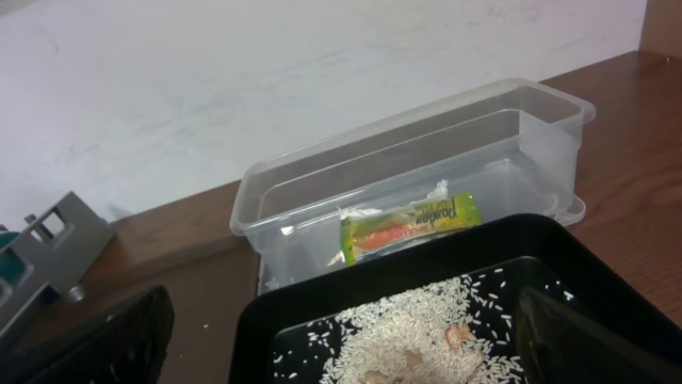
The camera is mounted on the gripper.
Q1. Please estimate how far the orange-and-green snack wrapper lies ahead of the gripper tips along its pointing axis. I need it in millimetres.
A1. 226

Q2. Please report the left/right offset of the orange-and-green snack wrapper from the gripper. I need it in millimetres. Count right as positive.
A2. 87

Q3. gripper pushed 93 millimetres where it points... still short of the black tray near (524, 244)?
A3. Yes

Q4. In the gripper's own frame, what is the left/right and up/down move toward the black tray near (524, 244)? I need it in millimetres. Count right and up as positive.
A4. (162, -97)

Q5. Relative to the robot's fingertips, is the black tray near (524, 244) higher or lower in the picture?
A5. Higher

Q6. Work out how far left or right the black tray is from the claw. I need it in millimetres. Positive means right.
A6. 162

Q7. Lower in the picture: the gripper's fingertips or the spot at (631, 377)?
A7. The spot at (631, 377)

